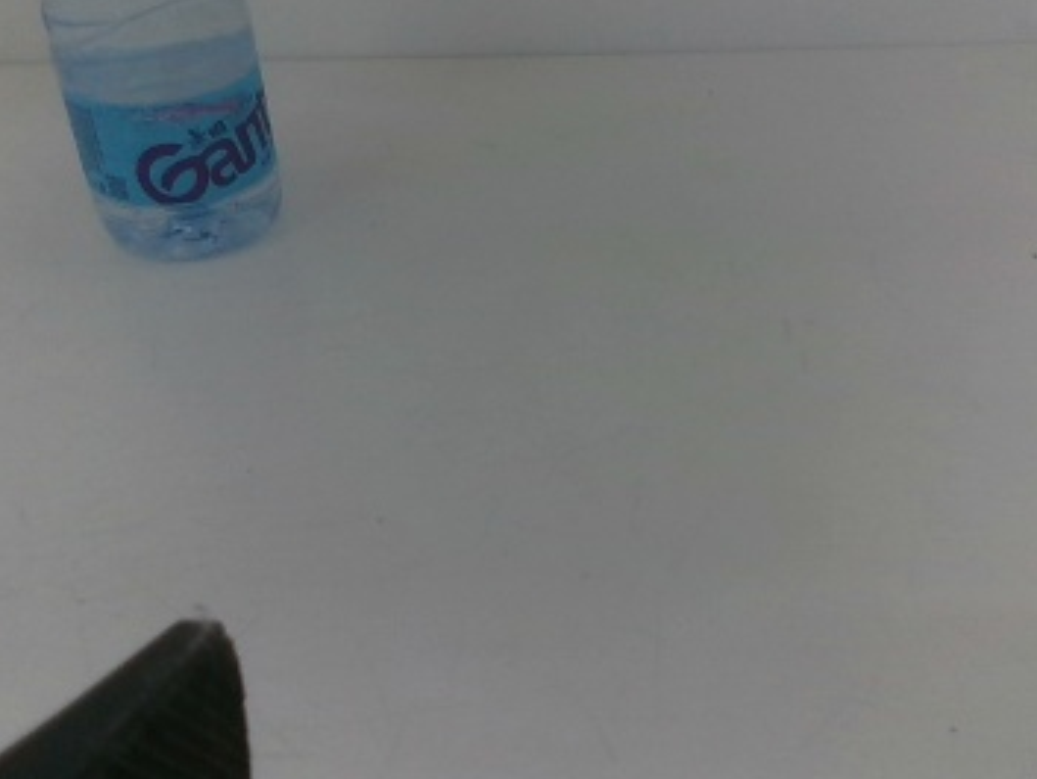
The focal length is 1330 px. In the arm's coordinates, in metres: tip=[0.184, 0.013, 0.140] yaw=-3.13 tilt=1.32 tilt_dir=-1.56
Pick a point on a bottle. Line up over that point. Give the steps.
Bottle: pixel (145, 4)
Spot straight below the gripper: below the picture
Gap right in the picture ~ -0.147 m
Gap up in the picture ~ 0.335 m
Picture right, in the arm's axes = (cos(yaw), sin(yaw)) = (cos(-3.13), sin(-3.13)) = (-1.000, -0.012)
Picture up, in the arm's axes = (-sin(yaw), cos(yaw)) = (0.012, -1.000)
Move = gap right * picture right + gap up * picture up = -0.147 * (-1.000, -0.012) + 0.335 * (0.012, -1.000) = (0.151, -0.333) m
New position = tip + move = (0.184, 0.013) + (0.151, -0.333) = (0.335, -0.320) m
Length of the move = sqrt(0.151**2 + (-0.333)**2) = 0.366 m
Lined up before the move (within 0.02 m)? 0.366 >= 0.02, so no
